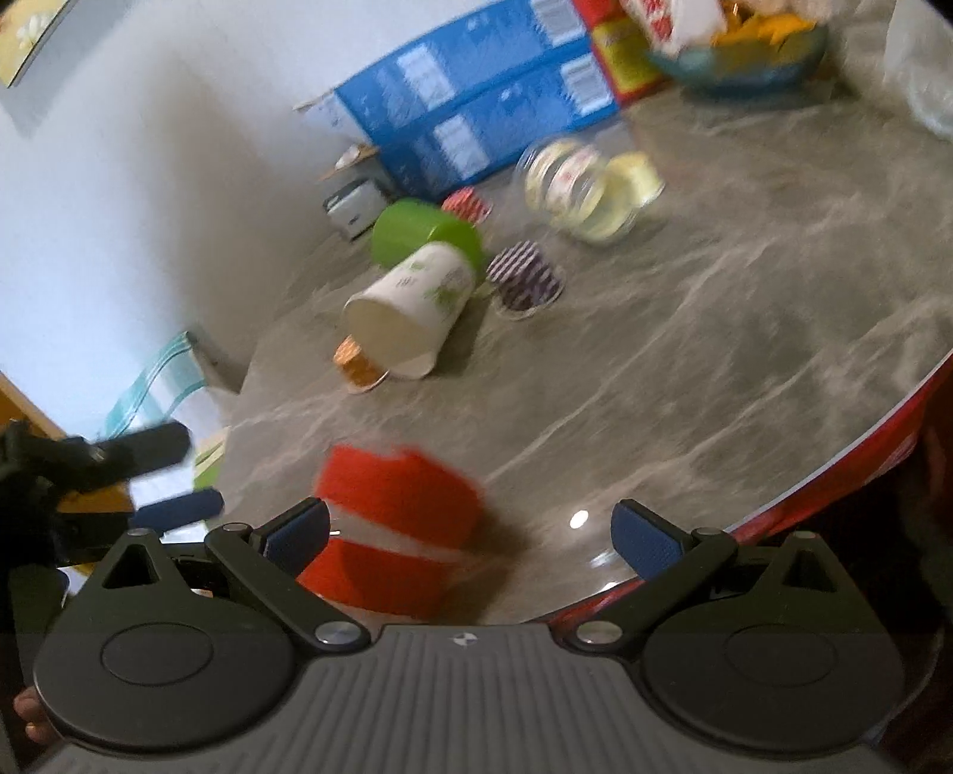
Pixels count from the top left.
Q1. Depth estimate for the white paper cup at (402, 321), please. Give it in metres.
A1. approximately 0.266 metres

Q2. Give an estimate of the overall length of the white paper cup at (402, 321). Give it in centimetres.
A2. approximately 9.5 centimetres

